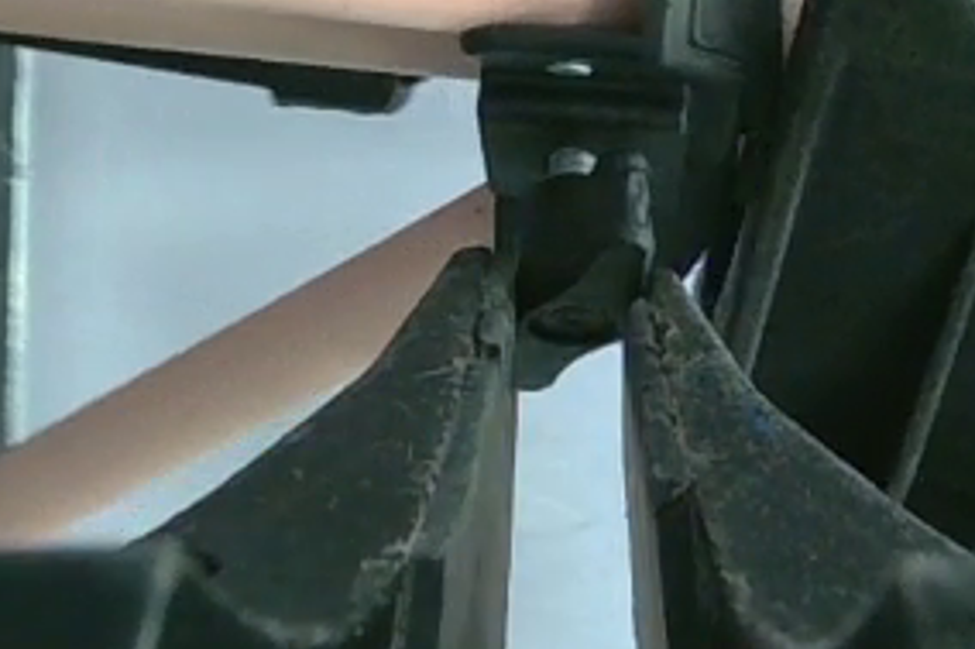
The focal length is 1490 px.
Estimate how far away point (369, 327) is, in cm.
17.7
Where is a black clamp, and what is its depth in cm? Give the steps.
Position in the image: (612, 108)
Edges: (481, 66), (772, 79)
Size in pixels = √((772 - 481)² + (79 - 66)²) = 291 px
True size ≈ 2.9 cm
Depth = focal length · true size / size in pixels = 1490 · 2.9 / 291 = 14.8 cm
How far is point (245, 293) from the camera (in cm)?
63.5
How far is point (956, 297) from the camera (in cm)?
15.6
